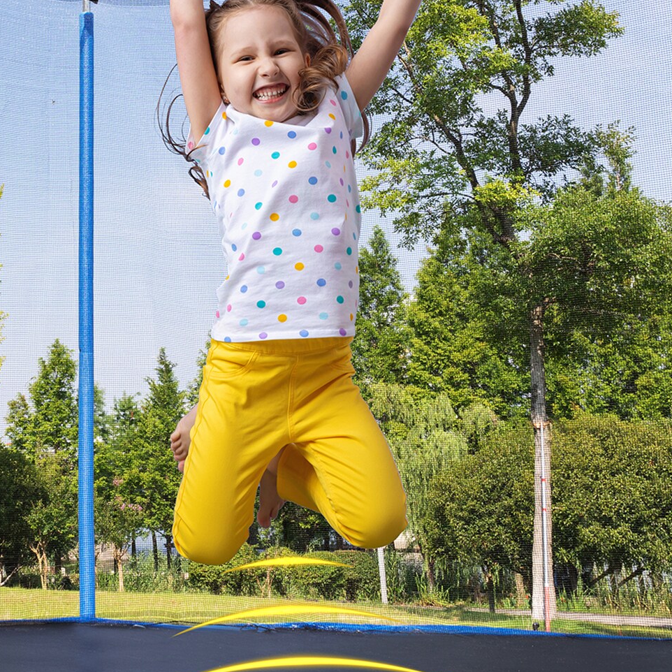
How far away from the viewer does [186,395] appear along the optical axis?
554 centimetres

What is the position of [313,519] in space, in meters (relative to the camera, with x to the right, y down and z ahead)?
(-0.13, 1.05, 5.68)

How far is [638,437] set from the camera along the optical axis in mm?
4908

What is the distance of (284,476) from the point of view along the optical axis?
1.22m

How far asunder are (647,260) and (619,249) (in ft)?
0.46

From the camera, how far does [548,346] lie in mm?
5170

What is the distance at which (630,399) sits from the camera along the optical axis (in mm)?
6606

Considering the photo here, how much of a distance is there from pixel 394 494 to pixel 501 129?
4410 millimetres

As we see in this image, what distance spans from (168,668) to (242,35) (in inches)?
91.3

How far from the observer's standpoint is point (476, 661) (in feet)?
10.7

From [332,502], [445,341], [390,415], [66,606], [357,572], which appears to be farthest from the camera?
[445,341]

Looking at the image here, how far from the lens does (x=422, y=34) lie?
5109 millimetres

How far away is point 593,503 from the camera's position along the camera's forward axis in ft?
16.3

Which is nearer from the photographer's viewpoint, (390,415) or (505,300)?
(505,300)

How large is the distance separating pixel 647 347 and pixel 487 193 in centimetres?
155

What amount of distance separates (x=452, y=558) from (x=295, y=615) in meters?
1.52

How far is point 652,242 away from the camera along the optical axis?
4.63 metres

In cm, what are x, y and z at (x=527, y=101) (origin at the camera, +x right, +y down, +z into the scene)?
(99, -121, 507)

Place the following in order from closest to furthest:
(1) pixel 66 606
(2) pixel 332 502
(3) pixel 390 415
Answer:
(2) pixel 332 502 < (1) pixel 66 606 < (3) pixel 390 415

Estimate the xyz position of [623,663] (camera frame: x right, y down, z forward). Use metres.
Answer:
(0.93, 1.06, 3.27)

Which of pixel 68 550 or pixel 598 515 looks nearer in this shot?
pixel 598 515

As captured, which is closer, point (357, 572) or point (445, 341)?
point (357, 572)

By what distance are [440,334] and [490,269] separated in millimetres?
3352
